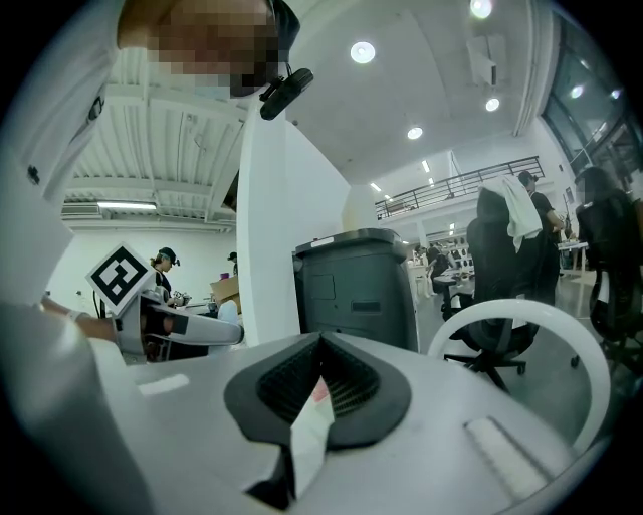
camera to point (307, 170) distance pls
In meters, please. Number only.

2.270

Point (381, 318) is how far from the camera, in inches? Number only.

22.3

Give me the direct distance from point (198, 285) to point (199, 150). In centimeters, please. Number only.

298.7

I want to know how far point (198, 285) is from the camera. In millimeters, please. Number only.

3068

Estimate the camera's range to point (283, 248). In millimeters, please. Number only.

773

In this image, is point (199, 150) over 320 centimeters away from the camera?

no

